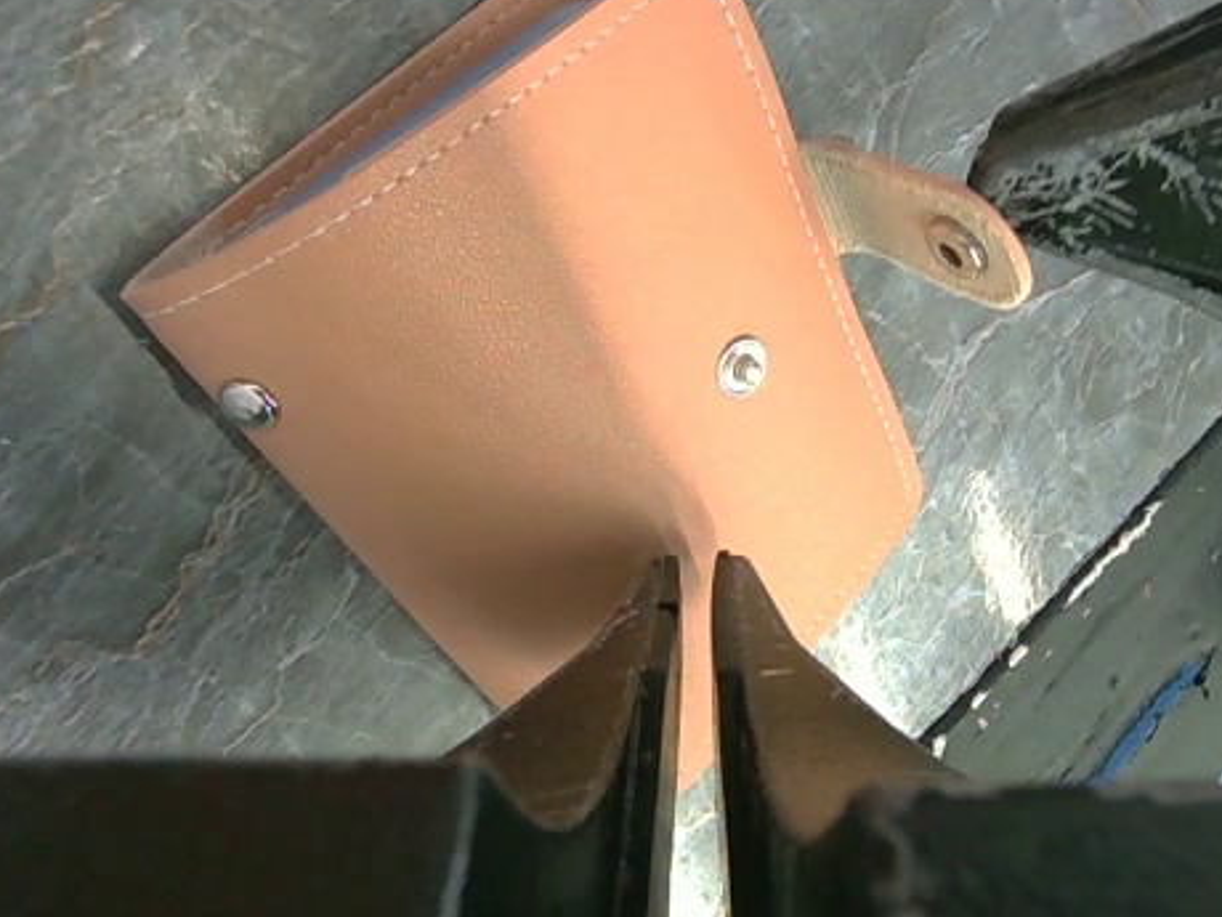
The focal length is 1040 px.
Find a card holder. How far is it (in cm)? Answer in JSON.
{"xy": [527, 317], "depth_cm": 12.7}
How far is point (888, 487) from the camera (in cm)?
17.7
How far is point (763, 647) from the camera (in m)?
0.108
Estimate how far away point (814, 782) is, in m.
0.074
